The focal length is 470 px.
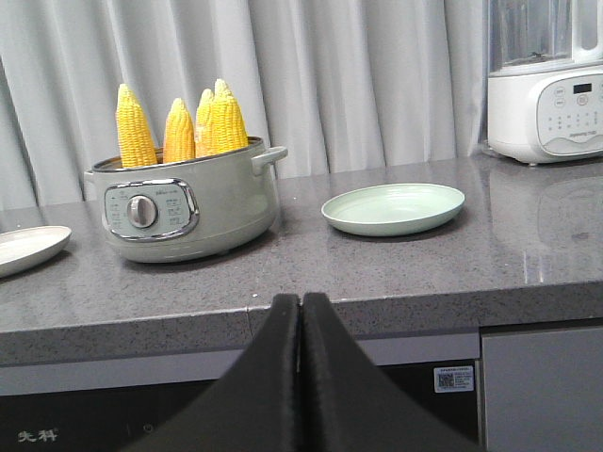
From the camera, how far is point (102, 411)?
535mm

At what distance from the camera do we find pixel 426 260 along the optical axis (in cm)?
52.6

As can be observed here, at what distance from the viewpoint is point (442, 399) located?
500 millimetres

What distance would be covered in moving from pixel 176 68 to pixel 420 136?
0.565 meters

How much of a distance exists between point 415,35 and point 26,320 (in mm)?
866

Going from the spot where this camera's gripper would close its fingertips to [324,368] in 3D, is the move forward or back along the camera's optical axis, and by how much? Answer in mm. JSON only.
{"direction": "back", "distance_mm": 38}

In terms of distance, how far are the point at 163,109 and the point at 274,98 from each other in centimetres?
26.3

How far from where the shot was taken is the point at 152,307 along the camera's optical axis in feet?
1.661

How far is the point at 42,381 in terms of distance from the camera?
527mm

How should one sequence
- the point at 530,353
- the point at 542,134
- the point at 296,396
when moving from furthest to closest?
1. the point at 542,134
2. the point at 530,353
3. the point at 296,396

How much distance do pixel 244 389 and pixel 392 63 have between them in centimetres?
101.7

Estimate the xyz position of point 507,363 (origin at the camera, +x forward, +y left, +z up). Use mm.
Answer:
(477, -209, -155)

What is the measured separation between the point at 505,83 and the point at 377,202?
0.363m

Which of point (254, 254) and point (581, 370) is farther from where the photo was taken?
point (254, 254)

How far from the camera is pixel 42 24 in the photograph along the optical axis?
1065mm

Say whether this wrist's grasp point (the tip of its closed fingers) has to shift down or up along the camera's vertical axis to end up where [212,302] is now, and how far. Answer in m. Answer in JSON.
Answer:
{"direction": "down", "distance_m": 0.067}

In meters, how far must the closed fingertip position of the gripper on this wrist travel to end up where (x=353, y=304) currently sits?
0.349

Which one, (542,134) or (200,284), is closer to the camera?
(200,284)

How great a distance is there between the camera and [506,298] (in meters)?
0.446

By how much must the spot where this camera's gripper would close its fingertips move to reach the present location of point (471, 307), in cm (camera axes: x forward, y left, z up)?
(33.2, -16.4, -6.2)

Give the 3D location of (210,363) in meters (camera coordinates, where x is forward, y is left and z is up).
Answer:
(0.499, 0.097, -0.162)

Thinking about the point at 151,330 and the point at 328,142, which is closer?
the point at 151,330

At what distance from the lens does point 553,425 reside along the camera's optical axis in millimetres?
494

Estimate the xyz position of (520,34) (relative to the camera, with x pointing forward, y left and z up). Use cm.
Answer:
(92.0, -43.0, 35.0)

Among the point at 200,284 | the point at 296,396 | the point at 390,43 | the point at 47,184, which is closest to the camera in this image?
the point at 296,396

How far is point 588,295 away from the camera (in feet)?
1.441

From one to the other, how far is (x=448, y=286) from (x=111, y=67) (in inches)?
36.70
